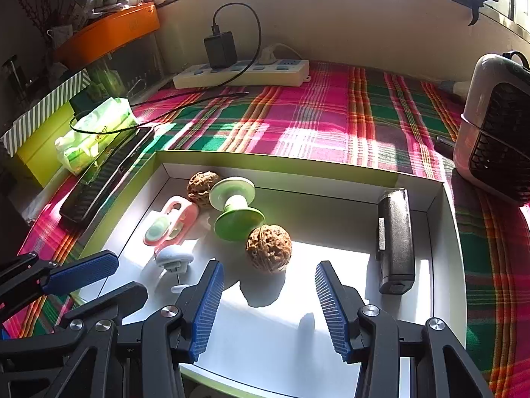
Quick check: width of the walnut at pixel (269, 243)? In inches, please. 1.1in
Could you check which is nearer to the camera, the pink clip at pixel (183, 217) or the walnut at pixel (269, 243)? The walnut
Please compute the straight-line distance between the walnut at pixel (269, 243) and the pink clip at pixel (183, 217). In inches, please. 2.8in
